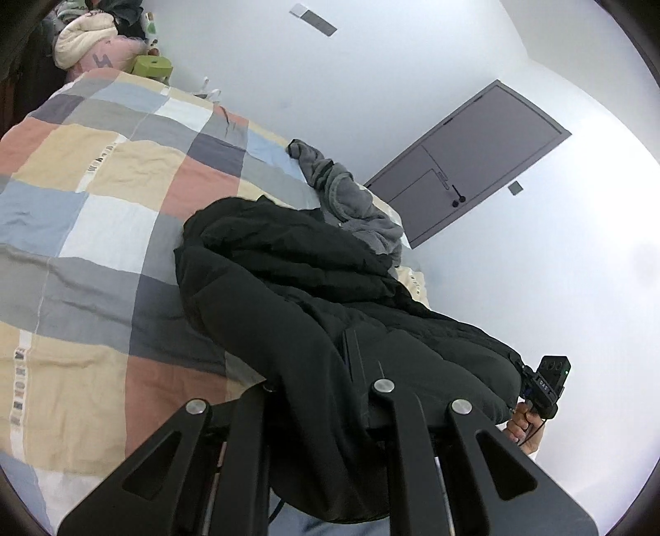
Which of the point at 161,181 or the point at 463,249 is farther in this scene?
the point at 463,249

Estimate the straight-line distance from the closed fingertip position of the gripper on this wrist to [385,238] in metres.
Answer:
0.763

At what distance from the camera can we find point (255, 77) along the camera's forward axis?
4.259 feet

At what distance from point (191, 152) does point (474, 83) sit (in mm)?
2256

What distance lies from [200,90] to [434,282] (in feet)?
6.811

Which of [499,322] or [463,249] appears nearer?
[499,322]

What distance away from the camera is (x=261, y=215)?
250 millimetres

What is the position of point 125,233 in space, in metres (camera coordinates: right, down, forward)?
(-0.367, -0.072, 0.356)

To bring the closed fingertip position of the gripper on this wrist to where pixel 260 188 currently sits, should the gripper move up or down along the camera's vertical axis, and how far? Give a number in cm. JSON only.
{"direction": "up", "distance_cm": 27.8}

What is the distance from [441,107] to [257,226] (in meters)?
2.247

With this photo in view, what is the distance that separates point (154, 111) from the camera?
51.3 centimetres

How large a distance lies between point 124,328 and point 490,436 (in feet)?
1.399

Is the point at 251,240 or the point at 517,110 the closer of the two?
the point at 251,240

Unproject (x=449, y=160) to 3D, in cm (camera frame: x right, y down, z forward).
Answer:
(97.1, -88.4, 170.5)

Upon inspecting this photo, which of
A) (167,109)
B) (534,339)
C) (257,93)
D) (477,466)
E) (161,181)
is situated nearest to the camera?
(477,466)

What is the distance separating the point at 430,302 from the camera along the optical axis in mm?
1607

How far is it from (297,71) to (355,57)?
1.364ft

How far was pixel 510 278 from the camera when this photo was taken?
4.024ft

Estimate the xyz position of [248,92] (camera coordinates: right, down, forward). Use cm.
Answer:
(-53.5, -124.2, 138.7)

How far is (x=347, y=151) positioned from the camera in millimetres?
2012

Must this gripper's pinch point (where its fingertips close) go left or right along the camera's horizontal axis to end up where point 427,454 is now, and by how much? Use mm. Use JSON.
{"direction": "right", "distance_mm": 26}

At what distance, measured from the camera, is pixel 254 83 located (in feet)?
4.376

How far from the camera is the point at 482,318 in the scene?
131.0 cm

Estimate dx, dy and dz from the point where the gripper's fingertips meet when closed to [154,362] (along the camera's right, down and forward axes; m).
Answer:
(-0.258, 0.100, 0.171)

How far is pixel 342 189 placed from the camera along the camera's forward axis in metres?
0.864

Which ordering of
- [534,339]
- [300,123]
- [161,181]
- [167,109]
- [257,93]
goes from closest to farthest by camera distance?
[161,181], [167,109], [534,339], [257,93], [300,123]

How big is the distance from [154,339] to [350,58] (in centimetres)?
189.5
